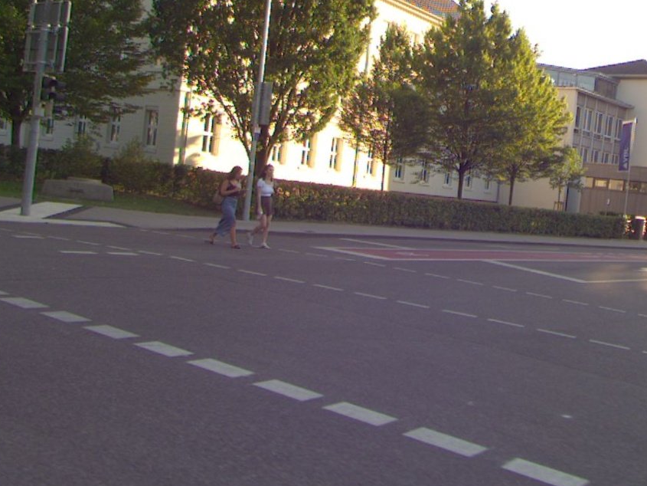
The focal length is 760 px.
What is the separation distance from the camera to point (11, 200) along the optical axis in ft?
71.1

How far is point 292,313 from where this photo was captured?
9.15 m

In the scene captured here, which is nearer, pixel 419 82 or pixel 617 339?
pixel 617 339

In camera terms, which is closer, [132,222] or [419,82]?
[132,222]

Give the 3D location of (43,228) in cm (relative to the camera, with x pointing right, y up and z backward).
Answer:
(-558, 31, -1687)

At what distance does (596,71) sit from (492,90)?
129 ft

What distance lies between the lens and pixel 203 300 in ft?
30.7

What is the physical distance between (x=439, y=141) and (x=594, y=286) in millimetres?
21715

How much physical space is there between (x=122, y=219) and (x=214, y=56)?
880 centimetres

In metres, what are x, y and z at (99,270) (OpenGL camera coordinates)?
(-2.92, -0.33, -10.96)

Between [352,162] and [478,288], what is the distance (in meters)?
36.1

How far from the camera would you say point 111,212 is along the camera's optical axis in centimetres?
2138

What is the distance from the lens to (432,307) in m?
10.7

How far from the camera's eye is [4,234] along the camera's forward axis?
47.3 ft

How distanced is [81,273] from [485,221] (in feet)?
79.4

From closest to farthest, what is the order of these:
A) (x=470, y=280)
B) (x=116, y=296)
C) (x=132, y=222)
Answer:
(x=116, y=296), (x=470, y=280), (x=132, y=222)

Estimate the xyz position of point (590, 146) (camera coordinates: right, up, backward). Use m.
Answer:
(23.00, 7.97, -62.17)

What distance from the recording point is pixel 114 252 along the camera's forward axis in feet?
42.8

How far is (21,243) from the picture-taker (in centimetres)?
1322

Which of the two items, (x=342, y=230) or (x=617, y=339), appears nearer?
(x=617, y=339)

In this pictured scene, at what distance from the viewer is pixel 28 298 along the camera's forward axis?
331 inches

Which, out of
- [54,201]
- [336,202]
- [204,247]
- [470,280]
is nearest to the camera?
[470,280]

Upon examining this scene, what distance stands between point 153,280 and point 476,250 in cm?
1452
